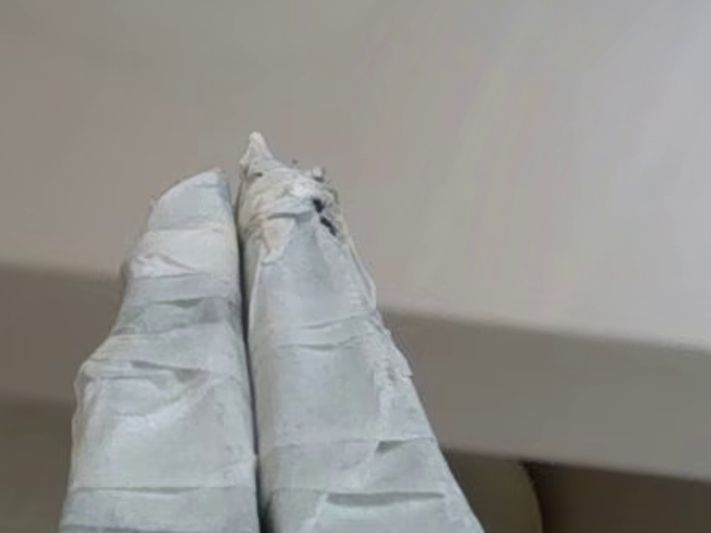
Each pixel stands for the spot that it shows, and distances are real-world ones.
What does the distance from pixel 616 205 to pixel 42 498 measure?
0.489 meters

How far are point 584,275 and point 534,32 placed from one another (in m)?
0.161

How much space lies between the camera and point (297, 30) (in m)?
0.481

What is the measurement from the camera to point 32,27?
44.0cm

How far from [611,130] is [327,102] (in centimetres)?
12.7

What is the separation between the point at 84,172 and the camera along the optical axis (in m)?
0.387

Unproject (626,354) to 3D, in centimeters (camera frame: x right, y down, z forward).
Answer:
(9.6, 3.2, 40.1)

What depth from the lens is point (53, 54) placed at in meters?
0.430

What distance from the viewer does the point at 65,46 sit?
437 mm

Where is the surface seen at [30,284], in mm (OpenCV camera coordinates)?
(-116, 7, 354)

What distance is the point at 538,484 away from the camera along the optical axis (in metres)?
0.855

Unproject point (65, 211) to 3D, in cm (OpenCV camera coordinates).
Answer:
(-10.8, -2.0, 37.0)

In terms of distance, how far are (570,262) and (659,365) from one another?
0.049m

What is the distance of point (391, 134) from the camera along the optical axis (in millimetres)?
444

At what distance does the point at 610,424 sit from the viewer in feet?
1.436

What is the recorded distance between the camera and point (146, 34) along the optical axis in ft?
1.492
